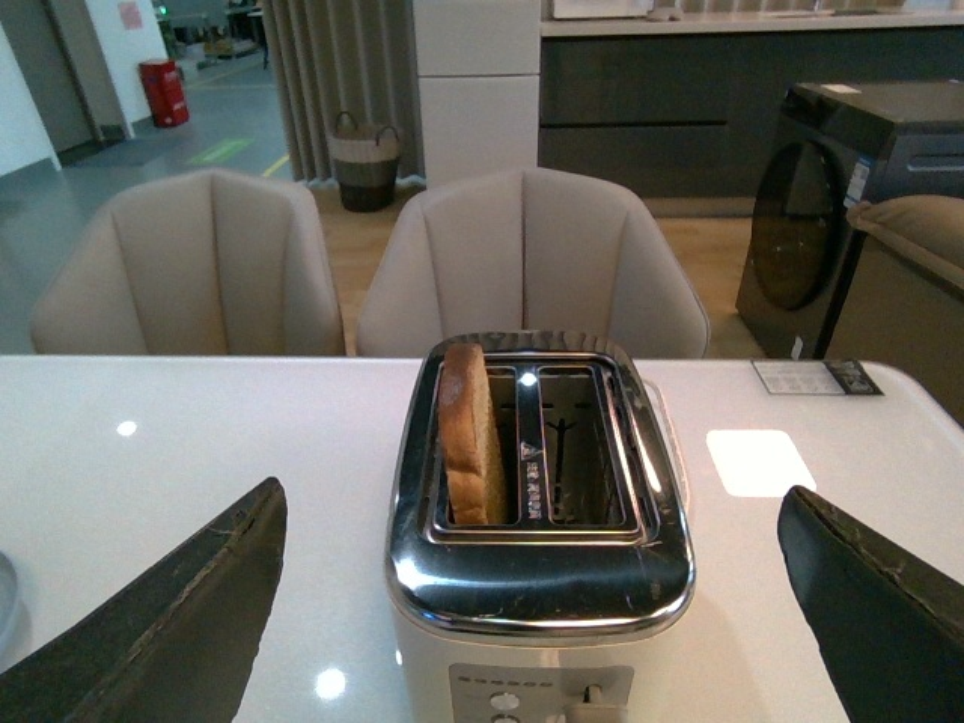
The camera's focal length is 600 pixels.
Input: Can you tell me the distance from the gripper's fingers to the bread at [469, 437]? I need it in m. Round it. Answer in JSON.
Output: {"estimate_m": 0.20}
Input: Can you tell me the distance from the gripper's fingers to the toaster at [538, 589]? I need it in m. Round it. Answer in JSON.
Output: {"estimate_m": 0.18}
